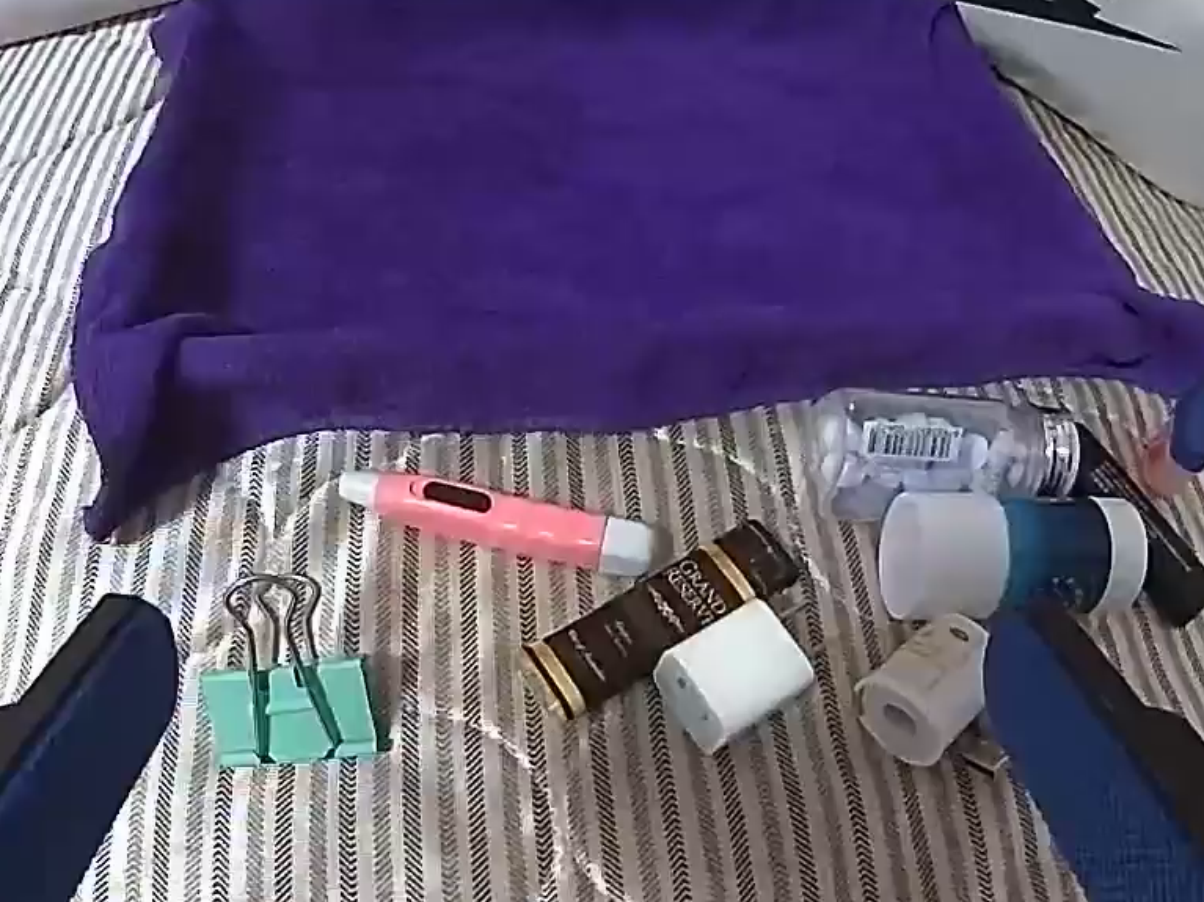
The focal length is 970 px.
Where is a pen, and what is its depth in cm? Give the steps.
Pixel: (498, 523)
Edge pixels: (338, 486), (656, 556)
Size in the image = √((656 − 338)² + (556 − 486)²) = 326 px
Real size ≈ 9.3 cm
Distance = focal length × real size / size in the image = 970 × 9.3 / 326 = 27.7 cm
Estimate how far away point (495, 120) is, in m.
0.376
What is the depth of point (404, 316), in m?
0.309
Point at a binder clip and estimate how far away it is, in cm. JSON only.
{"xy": [289, 692], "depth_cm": 21.9}
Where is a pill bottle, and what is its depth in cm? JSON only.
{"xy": [945, 449], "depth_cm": 26.1}
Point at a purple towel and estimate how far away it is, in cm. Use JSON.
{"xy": [569, 182], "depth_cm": 35.7}
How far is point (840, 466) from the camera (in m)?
0.265
